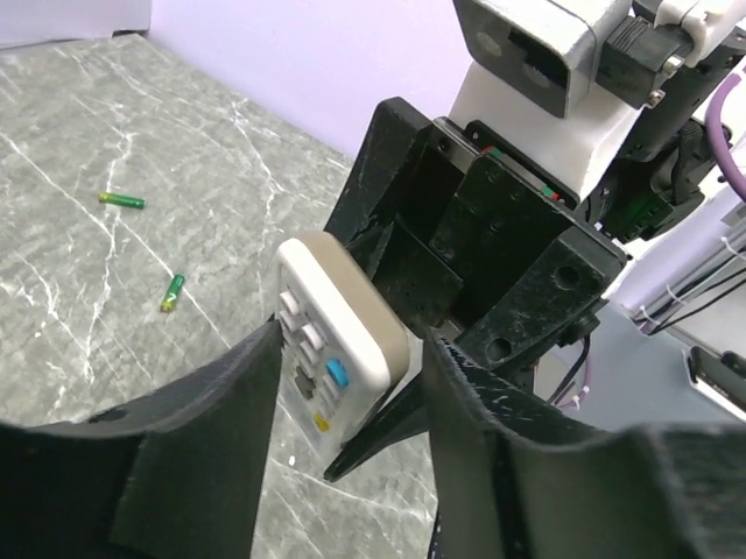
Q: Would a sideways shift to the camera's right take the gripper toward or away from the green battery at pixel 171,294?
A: Away from
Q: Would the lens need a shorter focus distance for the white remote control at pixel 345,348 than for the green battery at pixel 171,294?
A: Yes
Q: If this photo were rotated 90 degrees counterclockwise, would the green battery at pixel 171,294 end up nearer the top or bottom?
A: Bottom
